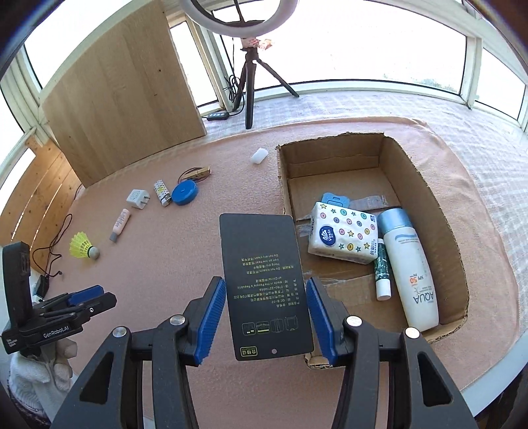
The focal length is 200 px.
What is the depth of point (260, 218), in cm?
13.6
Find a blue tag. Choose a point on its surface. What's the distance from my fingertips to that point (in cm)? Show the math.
Where the fingertips would meet: pixel (266, 285), depth ~ 12.9 cm
Blue tag: pixel (335, 199), depth ~ 25.5 cm
Ahead = object depth - fingertip depth = 25.5 - 12.9 = 12.6 cm
Right of the fingertips ~ 9.1 cm
Down from the fingertips ~ -7.5 cm
Distance = sqrt(ahead**2 + right**2 + down**2) = sqrt(12.6**2 + 9.1**2 + (-7.5)**2) = 17.3 cm
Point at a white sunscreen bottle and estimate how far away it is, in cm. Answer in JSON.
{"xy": [412, 267], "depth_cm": 16.4}
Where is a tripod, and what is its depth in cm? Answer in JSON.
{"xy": [249, 82], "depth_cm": 36.2}
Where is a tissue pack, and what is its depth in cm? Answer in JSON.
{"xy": [343, 232], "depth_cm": 19.7}
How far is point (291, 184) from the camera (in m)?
0.292
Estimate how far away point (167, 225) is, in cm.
31.8
